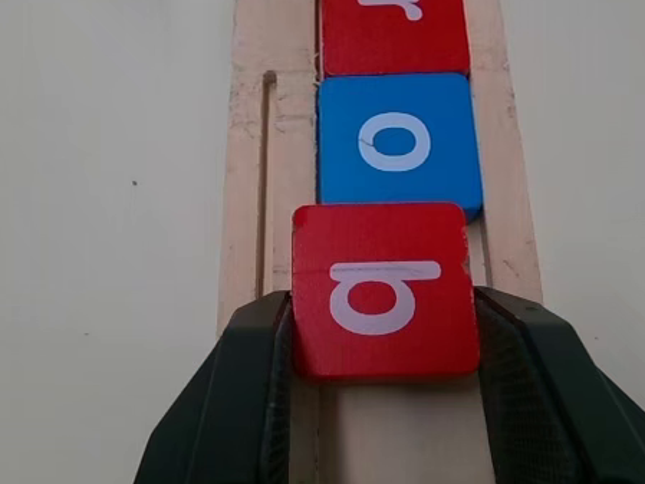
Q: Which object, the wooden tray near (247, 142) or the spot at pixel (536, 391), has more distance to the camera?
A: wooden tray near (247, 142)
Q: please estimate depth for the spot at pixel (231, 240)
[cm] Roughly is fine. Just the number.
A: 11
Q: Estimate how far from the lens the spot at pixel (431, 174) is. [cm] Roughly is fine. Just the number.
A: 11
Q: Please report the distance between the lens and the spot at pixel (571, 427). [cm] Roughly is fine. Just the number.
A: 6
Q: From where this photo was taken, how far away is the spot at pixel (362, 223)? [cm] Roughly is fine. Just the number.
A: 10
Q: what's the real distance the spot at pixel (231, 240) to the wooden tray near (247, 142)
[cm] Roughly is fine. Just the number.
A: 2
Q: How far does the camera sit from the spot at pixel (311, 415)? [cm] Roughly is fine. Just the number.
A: 10
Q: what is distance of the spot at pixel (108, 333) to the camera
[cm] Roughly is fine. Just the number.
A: 11
